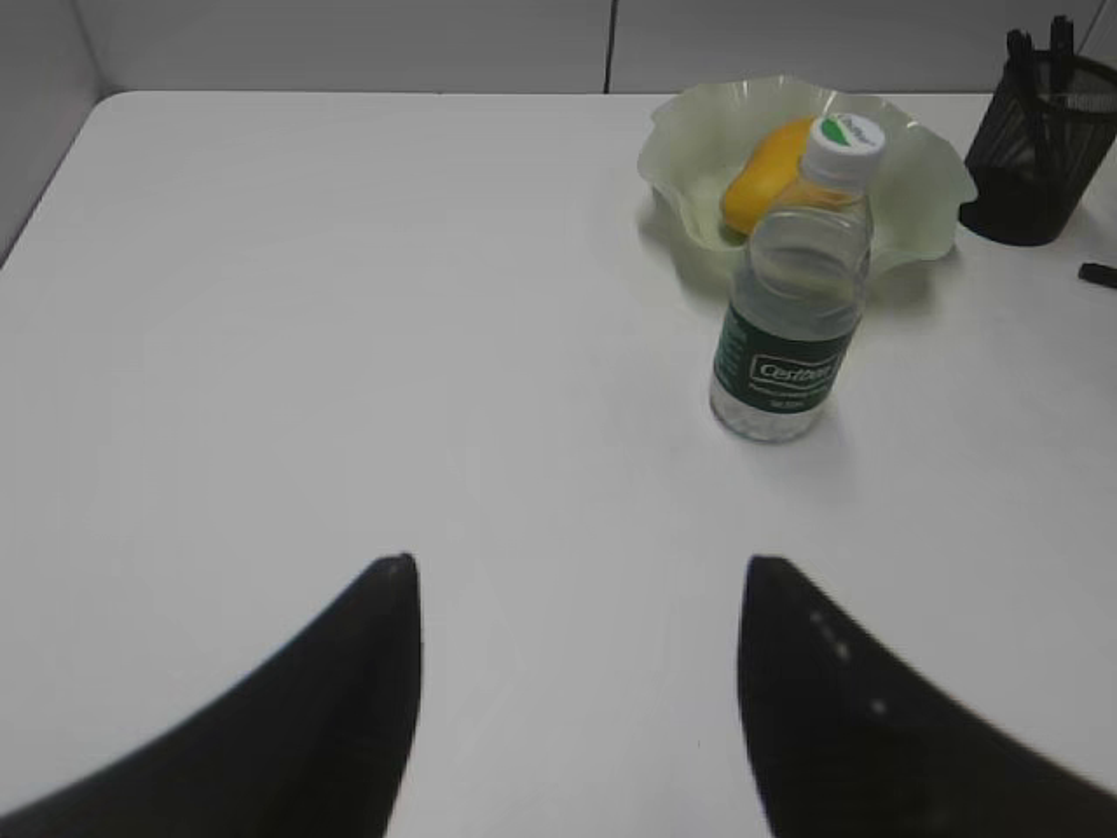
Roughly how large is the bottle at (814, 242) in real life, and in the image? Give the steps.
Physical size ≈ 16.8 cm
Edges: (750, 437), (857, 116)
Apparent size = √((857 - 750)² + (437 - 116)²) = 338 px
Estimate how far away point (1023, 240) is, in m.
0.584
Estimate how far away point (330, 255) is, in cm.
54.5
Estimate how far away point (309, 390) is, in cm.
46.5
